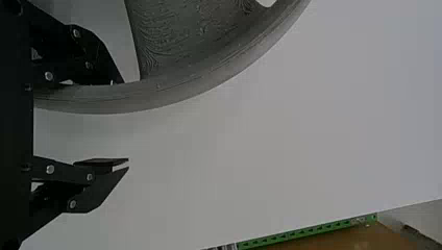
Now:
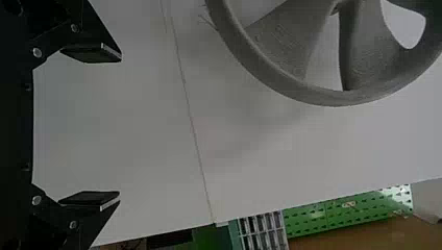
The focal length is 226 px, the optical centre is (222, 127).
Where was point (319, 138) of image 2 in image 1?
[163, 150]
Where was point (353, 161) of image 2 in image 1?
[219, 188]
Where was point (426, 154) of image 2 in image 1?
[332, 177]
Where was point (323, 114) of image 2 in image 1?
[169, 112]
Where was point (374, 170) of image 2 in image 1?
[252, 201]
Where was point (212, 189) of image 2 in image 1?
out of view
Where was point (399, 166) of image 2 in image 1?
[291, 195]
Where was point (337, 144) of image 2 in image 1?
[191, 160]
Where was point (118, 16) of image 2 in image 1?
out of view
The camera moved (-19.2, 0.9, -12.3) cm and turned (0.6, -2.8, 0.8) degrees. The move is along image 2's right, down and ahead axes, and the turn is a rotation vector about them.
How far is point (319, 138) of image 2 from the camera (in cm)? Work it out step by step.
Match in image 1: (163, 150)
Lens distortion: small
Corrected for the turn = (163, 150) rotated by (-0.6, 2.8, -0.8) degrees = (175, 153)
Shift in x = 175 − 319 = -144 px
Pixels from centre = 175 − 222 = -47 px
Depth = (focal length × move right − pixels from centre × move ahead) / shift = (226 × (-19.2) − (-47) × (-12.3)) / (-144) = (-4339.2 − 578.1) / (-144) = -4917.3 / (-144) = 34.1 cm
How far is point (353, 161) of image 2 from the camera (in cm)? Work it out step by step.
Match in image 1: (219, 188)
Lens distortion: small
Corrected for the turn = (219, 188) rotated by (-0.6, 2.8, -0.8) degrees = (231, 191)
Shift in x = 231 − 353 = -122 px
Pixels from centre = 231 − 222 = 9 px
Depth = (focal length × move right − pixels from centre × move ahead) / shift = (226 × (-19.2) − 9 × (-12.3)) / (-122) = (-4339.2 − (-110.7)) / (-122) = -4228.5 / (-122) = 34.7 cm
